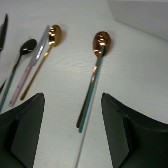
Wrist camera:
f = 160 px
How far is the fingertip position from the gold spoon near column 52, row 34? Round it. 26 centimeters
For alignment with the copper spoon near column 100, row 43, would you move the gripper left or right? Right
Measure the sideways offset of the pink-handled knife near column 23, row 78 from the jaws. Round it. Left: 13 centimeters
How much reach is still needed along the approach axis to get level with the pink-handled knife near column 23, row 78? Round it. 17 centimeters
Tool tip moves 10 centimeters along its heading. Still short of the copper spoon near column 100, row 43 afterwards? Yes
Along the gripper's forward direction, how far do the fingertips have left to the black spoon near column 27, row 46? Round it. 24 centimeters
